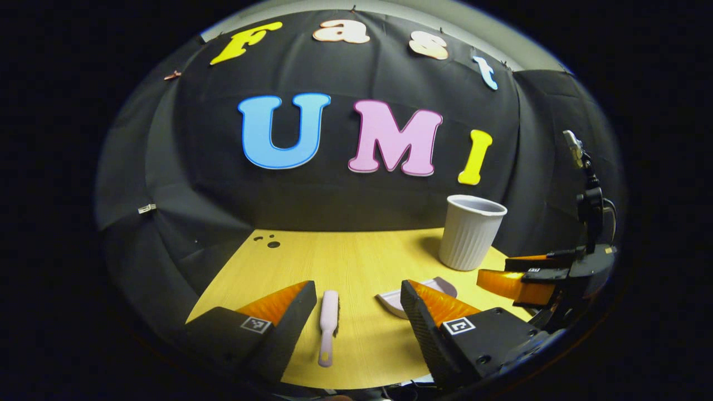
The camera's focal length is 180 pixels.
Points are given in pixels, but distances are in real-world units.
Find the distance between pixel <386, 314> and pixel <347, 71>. 84 cm.
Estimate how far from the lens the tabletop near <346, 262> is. 58 cm.
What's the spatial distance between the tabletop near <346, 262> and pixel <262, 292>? 30 cm.
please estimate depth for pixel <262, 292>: 38 cm.
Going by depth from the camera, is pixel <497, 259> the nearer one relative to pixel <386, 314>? No.
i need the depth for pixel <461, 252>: 49 cm.
